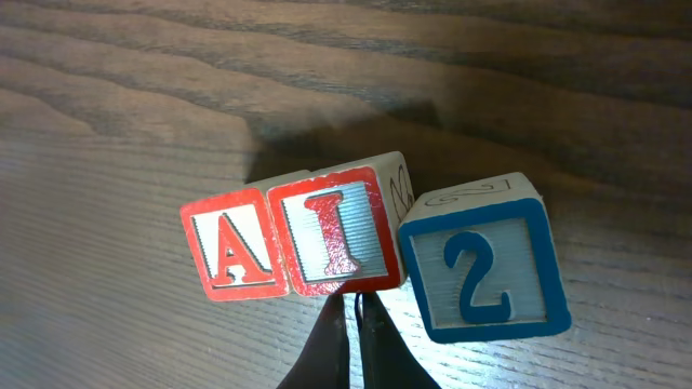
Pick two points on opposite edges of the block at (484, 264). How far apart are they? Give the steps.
Physical span ≈ 2.9 cm
Opposite edges: (412, 281), (553, 249)
Span in pixels = √((553 − 412)² + (281 − 249)²) = 145 px
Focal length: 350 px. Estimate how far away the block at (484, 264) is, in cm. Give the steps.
Distance = focal length × physical span / span in pixels = 350 × 2.9 / 145 = 7.0 cm
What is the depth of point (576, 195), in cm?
9.0
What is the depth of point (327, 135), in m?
0.111
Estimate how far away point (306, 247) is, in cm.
8.7
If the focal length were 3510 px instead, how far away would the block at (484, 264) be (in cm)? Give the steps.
Distance = focal length × physical span / span in pixels = 3510 × 2.9 / 145 = 70.2 cm
